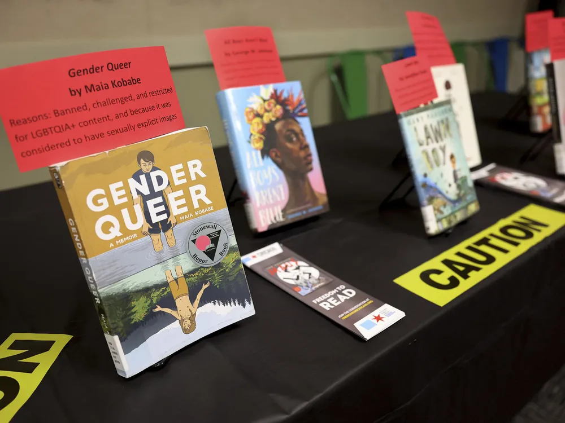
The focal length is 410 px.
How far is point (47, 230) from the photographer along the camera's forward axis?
99 cm

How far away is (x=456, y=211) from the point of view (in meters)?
0.91

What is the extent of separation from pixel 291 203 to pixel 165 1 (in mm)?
1372

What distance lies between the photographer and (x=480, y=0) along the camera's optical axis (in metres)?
3.26

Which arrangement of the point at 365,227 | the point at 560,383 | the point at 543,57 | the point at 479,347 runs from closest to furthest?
the point at 479,347 < the point at 365,227 < the point at 560,383 < the point at 543,57

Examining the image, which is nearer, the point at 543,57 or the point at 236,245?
the point at 236,245

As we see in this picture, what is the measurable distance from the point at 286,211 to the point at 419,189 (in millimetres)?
285

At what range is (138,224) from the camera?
56 cm

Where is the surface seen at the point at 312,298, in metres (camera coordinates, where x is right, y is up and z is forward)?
(0.05, -0.15, 0.71)

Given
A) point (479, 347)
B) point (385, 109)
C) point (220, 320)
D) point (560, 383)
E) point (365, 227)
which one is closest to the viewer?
point (220, 320)

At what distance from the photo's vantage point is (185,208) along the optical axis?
1.96 ft

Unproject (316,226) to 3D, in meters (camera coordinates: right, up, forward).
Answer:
(0.08, -0.03, 0.96)

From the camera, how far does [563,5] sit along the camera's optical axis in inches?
147

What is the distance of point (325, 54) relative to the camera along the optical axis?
2445 mm

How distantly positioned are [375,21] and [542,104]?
4.66 ft

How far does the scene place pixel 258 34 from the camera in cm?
91

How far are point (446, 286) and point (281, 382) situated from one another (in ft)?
1.18

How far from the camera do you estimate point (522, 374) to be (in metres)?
0.94

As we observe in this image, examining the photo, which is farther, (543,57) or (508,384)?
(543,57)

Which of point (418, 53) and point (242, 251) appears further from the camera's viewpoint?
point (418, 53)

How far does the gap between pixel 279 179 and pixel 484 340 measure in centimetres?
52

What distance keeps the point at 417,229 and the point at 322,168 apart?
0.45 metres

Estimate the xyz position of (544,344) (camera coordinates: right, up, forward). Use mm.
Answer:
(619, -314, 974)
